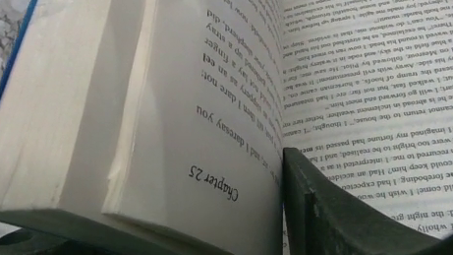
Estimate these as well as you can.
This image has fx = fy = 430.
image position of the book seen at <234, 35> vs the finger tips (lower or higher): higher
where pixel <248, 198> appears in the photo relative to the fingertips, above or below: below
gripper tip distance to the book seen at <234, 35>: 5 cm
